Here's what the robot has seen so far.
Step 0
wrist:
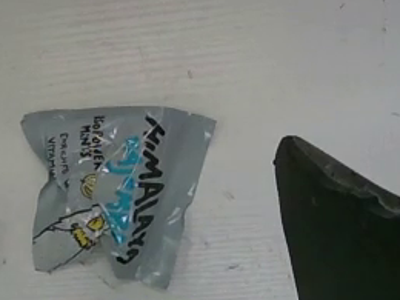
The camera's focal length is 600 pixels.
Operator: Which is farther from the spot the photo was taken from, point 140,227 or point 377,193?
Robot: It's point 140,227.
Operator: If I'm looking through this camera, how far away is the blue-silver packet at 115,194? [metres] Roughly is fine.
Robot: Depth: 0.30 metres.
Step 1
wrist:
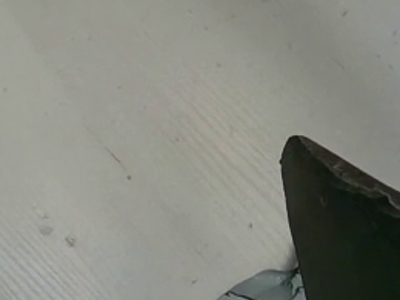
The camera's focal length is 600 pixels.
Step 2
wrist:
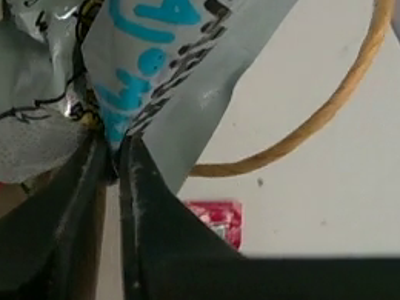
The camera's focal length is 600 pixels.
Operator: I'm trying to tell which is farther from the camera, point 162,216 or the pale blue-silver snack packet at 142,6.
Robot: I'd go with the pale blue-silver snack packet at 142,6.
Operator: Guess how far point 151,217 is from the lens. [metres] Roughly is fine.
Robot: I'd estimate 0.09 metres.
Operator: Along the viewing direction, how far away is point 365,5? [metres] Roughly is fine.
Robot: Looks like 0.61 metres.
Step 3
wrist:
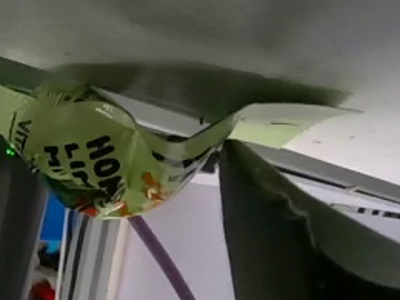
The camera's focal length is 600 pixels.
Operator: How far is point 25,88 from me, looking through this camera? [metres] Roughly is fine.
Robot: Point 25,88 sits about 0.15 metres away.
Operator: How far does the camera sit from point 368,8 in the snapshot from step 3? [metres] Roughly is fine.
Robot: 0.06 metres, roughly.
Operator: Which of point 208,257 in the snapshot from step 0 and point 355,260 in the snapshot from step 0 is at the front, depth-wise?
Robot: Pretty sure it's point 355,260 in the snapshot from step 0.
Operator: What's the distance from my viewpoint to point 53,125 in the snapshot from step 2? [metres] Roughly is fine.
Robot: Approximately 0.14 metres.
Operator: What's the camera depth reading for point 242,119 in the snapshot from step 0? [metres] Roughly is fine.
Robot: The depth is 0.32 metres.
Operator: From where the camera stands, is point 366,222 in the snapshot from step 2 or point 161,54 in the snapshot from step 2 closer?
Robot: Looks like point 161,54 in the snapshot from step 2.
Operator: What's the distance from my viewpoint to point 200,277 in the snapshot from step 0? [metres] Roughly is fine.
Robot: Estimated at 0.32 metres.
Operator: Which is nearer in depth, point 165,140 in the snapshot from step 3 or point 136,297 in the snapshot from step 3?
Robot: Point 165,140 in the snapshot from step 3 is closest.
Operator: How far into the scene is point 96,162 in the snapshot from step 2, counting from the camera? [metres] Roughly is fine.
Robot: 0.12 metres or so.
